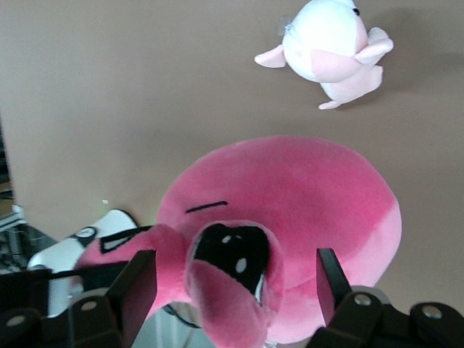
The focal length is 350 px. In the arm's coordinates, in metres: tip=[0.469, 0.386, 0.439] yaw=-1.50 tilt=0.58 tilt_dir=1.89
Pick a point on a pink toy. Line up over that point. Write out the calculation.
Pink toy: at (244, 218)
Where the gripper would land: (251, 246)
Gap right in the image: about -0.018 m
Gap up in the image: about 0.001 m
Image right, in the arm's axes = (cos(yaw), sin(yaw)) = (cos(-1.50), sin(-1.50)) = (0.071, -0.997)
Image up, in the arm's axes = (-sin(yaw), cos(yaw)) = (0.997, 0.071)
Move = gap right * image right + gap up * image up = -0.018 * (0.071, -0.997) + 0.001 * (0.997, 0.071) = (0.000, 0.018) m
New position = tip + move = (0.469, 0.386) + (0.000, 0.018) = (0.469, 0.404) m
Length of the move = sqrt(0.000^2 + 0.018^2) = 0.018 m
Lined up to begin with (within 0.02 m)? 0.018 < 0.02, so yes
